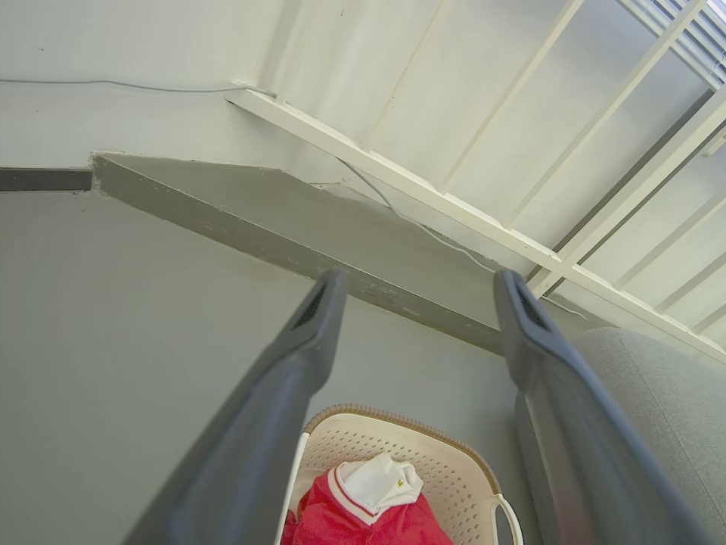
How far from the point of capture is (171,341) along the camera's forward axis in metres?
0.565

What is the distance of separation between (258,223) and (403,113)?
18.16 inches

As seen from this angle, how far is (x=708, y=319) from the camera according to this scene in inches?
38.28

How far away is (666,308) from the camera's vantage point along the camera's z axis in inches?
37.27

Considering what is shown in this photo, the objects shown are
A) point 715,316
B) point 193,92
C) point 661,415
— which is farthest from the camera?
point 715,316

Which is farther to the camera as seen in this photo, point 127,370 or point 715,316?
point 715,316

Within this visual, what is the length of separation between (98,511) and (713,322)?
1417 mm

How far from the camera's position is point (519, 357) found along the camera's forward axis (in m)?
0.079

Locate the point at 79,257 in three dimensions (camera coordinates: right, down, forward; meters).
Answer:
(-0.422, -0.023, 0.591)

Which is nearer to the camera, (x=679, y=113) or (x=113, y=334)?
(x=113, y=334)

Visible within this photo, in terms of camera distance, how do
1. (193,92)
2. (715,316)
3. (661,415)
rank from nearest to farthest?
(661,415) → (193,92) → (715,316)

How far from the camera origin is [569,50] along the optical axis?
2.420ft

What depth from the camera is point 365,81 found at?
821 mm

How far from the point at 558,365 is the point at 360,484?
45.2cm

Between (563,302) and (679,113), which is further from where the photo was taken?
(563,302)

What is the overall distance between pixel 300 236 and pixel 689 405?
699mm

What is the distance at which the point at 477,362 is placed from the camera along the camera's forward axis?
2.757 ft

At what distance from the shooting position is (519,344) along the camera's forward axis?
3.10 inches

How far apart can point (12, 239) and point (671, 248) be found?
1.292 m

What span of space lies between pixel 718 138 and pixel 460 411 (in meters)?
0.830

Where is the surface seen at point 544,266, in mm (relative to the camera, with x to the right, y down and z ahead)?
(452, -16, 878)

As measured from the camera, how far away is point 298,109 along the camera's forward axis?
28.66 inches

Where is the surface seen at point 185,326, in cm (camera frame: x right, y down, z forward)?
(-26.6, 8.1, 59.2)
